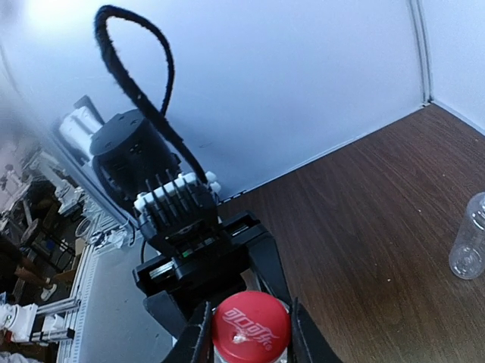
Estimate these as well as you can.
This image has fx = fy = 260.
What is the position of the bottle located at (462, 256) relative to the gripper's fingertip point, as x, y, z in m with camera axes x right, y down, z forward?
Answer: [0.308, 0.055, 0.173]
